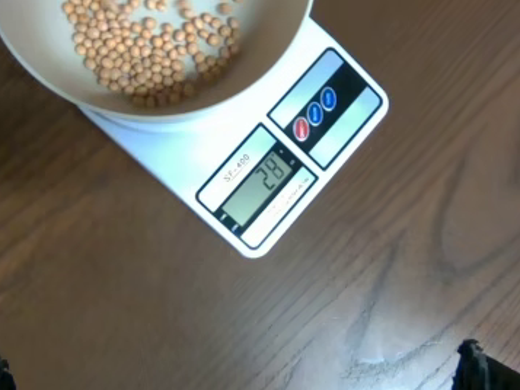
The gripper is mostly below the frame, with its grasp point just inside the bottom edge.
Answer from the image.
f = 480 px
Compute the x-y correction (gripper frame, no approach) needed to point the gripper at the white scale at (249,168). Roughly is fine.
Right 1 centimetre / down 4 centimetres
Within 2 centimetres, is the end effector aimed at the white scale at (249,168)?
Nope
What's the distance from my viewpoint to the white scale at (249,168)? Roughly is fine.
About 32 centimetres
